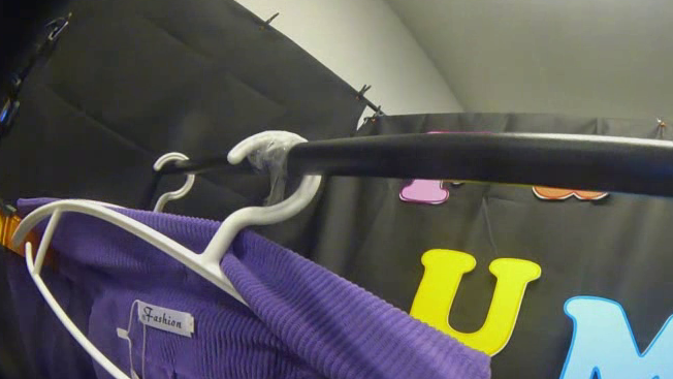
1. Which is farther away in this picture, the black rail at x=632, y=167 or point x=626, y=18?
Point x=626, y=18
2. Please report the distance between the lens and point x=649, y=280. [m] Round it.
0.41 m
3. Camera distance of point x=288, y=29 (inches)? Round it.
69 in
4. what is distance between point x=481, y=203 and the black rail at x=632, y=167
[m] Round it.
0.80 m
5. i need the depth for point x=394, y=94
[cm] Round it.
249 cm
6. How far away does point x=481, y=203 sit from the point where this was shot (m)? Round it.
0.80 m
